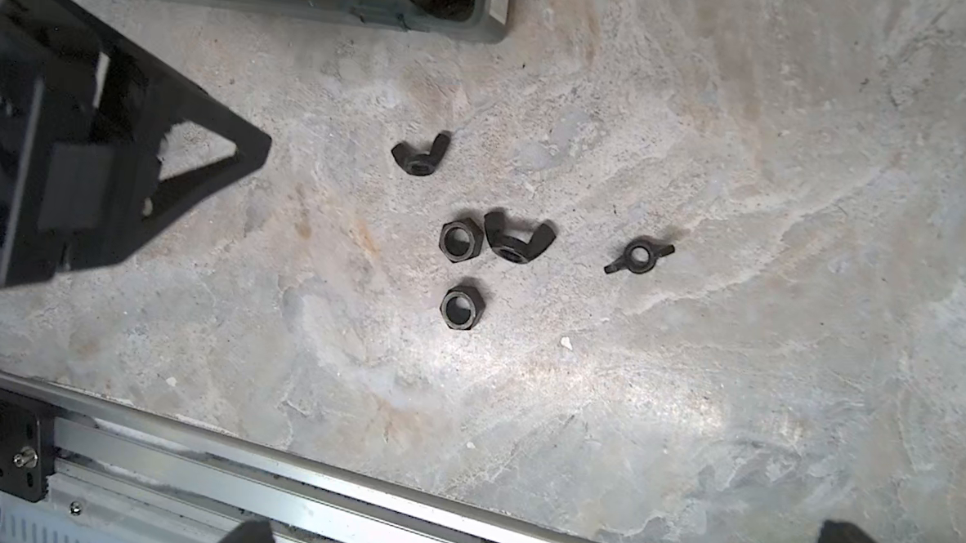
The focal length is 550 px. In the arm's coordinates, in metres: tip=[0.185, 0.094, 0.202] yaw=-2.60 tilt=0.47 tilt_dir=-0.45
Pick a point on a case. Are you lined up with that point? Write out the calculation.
Case: at (294, 6)
Where the gripper would land: (651, 303)
Gap right in the image ≈ -0.178 m
Gap up in the image ≈ 0.140 m
Image right, in the arm's axes = (cos(yaw), sin(yaw)) = (cos(-2.60), sin(-2.60)) = (-0.857, -0.516)
Image up, in the arm's axes = (-sin(yaw), cos(yaw)) = (0.516, -0.857)
Move = gap right · image right + gap up · image up = -0.178 · (-0.857, -0.516) + 0.140 · (0.516, -0.857) = (0.225, -0.028) m
Target = tip + move = (0.185, 0.094) + (0.225, -0.028) = (0.410, 0.066) m
Distance to move = √(0.225² + (-0.028)²) = 0.227 m
Lined up (within 0.02 m)? 0.227 ≥ 0.02, so no
